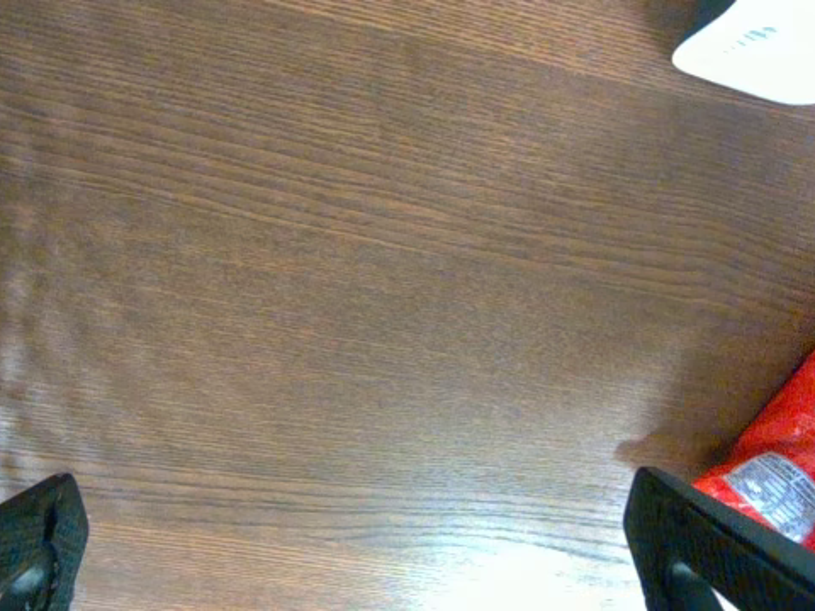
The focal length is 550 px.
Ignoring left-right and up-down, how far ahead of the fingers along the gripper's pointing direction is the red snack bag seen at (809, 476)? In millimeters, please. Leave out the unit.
157
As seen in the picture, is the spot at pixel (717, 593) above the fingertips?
no
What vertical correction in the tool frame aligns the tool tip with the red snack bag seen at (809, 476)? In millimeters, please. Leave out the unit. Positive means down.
+142
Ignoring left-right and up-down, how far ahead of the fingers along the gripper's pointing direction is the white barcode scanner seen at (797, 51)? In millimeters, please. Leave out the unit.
203
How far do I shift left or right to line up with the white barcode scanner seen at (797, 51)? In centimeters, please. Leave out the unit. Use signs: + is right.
+19.8
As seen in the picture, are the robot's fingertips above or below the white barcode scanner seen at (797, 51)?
below
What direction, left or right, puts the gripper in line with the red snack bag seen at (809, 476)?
right
